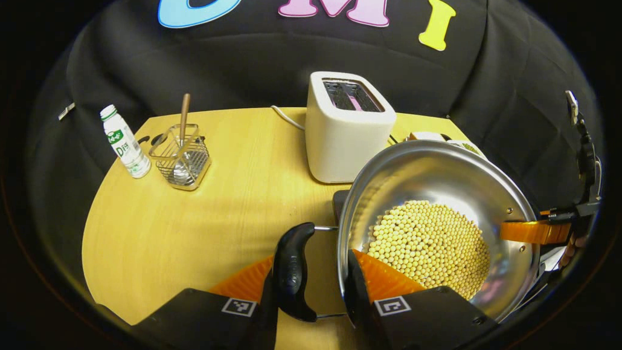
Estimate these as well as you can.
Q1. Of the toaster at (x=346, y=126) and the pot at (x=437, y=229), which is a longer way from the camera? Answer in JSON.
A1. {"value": "toaster"}

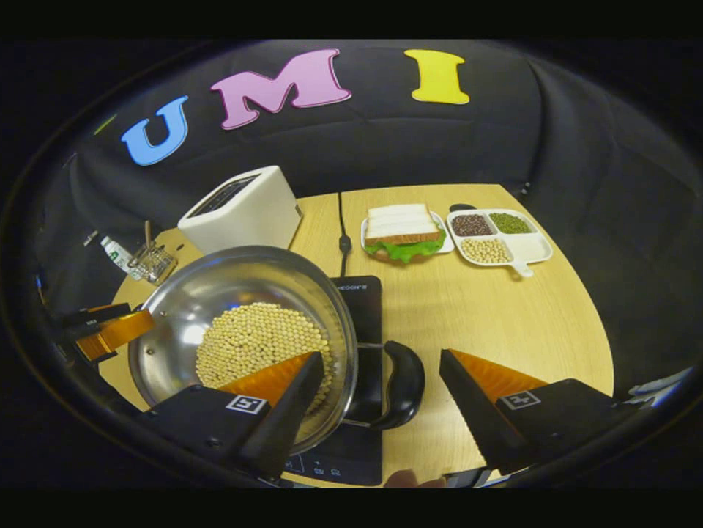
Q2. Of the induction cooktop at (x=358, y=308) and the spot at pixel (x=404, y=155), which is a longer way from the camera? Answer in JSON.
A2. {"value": "spot at pixel (x=404, y=155)"}

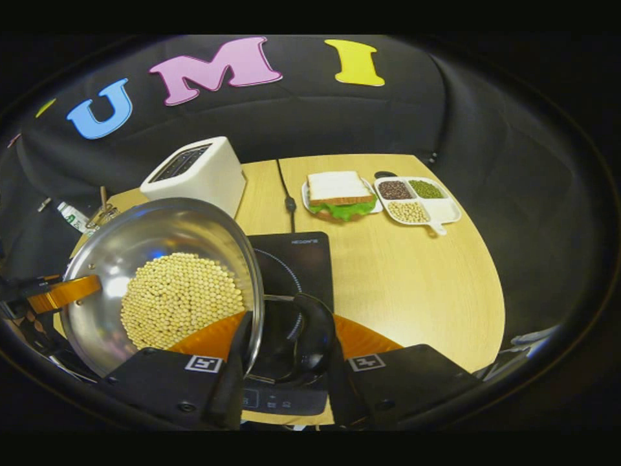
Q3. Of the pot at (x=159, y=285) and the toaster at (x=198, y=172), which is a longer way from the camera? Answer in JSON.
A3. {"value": "toaster"}

